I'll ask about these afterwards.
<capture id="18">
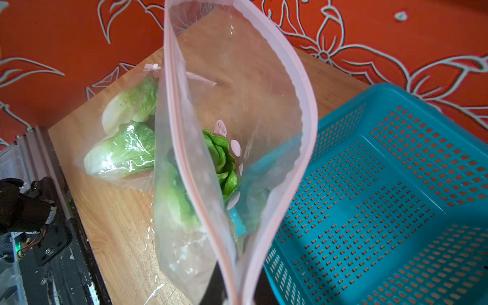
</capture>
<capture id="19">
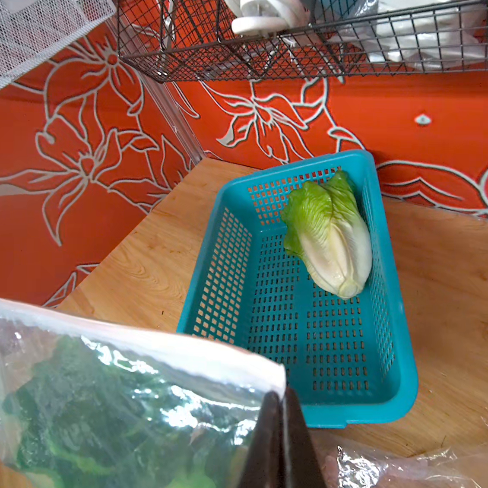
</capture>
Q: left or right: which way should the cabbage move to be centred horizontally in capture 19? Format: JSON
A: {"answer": "left"}
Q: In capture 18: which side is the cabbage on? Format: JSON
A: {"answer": "left"}
